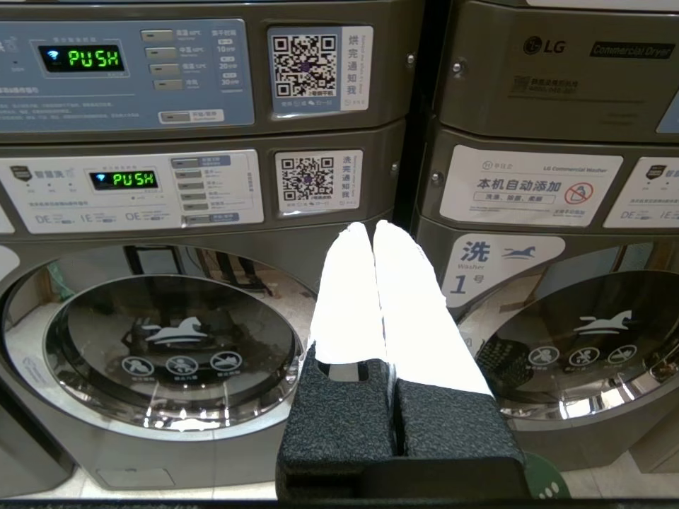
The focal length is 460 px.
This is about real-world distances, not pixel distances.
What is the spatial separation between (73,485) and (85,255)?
898 mm

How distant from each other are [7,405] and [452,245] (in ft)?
3.067

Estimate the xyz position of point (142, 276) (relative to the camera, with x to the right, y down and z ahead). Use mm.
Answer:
(-278, 30, 646)

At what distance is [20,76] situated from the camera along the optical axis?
425 mm

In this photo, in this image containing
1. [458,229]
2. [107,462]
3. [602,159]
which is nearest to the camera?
[602,159]

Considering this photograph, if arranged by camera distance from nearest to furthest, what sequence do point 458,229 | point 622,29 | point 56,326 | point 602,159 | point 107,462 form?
1. point 622,29
2. point 602,159
3. point 458,229
4. point 56,326
5. point 107,462

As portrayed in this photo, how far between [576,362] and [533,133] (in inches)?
21.48

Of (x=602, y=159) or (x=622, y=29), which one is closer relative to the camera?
(x=622, y=29)

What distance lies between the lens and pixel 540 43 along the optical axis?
0.442 meters

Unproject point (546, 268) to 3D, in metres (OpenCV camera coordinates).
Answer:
(0.295, 0.020, 0.662)

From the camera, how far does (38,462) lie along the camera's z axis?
42.17 inches

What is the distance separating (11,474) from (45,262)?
783 mm

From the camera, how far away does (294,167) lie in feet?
1.783

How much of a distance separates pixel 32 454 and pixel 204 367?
1.912 feet

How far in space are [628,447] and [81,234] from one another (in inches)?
54.13

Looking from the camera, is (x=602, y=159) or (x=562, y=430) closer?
(x=602, y=159)

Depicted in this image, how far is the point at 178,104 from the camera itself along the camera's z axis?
0.463m

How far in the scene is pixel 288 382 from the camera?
34.37 inches

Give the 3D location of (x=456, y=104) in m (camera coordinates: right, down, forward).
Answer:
(0.127, -0.164, 0.505)

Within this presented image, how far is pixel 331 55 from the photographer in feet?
1.496

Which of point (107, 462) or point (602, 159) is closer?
point (602, 159)

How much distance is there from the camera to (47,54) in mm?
415

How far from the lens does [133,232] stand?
1.875 feet
